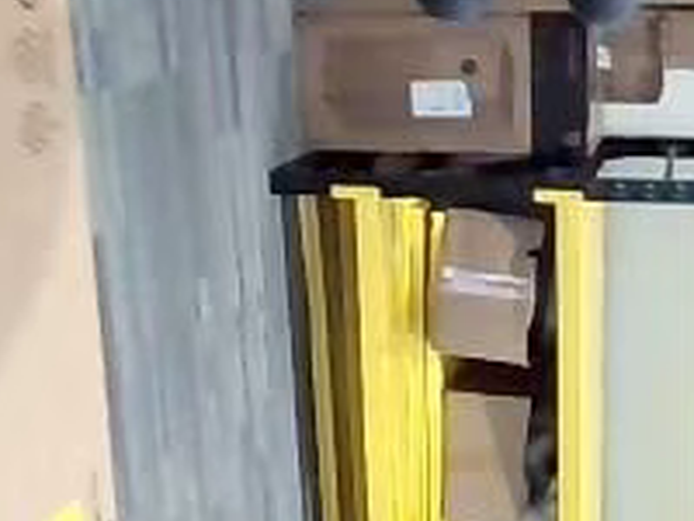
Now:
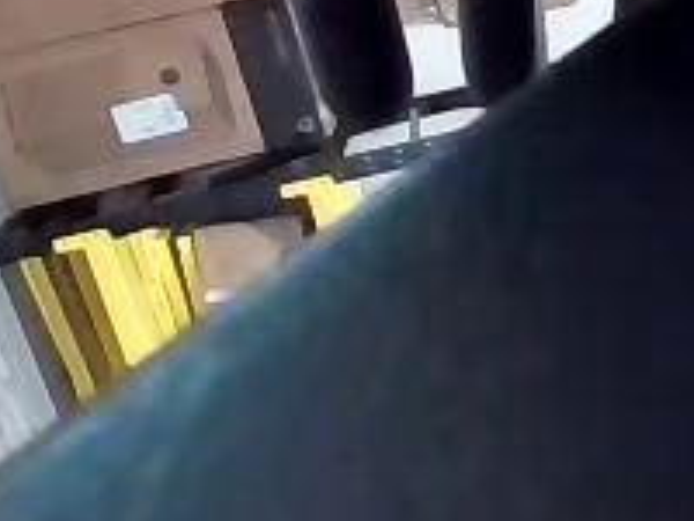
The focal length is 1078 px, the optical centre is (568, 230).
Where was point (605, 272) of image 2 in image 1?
moved
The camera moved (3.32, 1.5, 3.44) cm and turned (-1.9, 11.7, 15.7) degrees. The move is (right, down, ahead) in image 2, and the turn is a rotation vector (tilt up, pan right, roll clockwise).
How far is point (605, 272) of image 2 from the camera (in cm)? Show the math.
Same point in image 1: it moved, so can't triangulate
Depth by eye ≈ 10.3 cm
